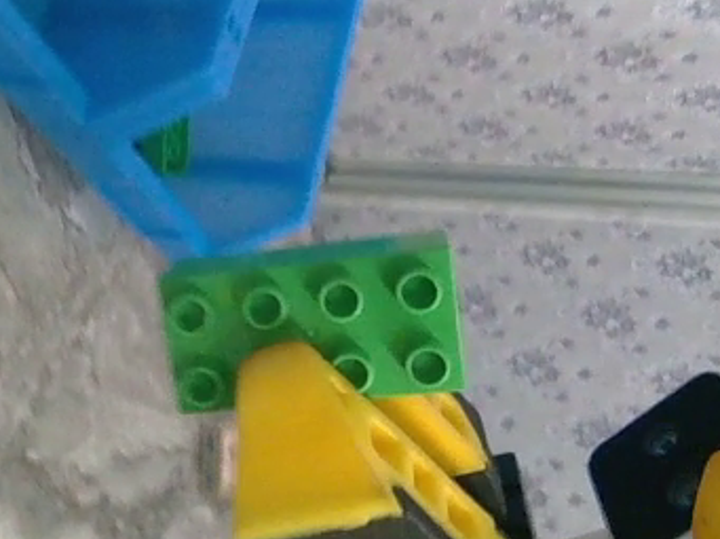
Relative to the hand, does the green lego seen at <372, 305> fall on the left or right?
right

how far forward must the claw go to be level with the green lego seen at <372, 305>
7.8cm

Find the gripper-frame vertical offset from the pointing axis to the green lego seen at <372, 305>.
down by 2.4cm

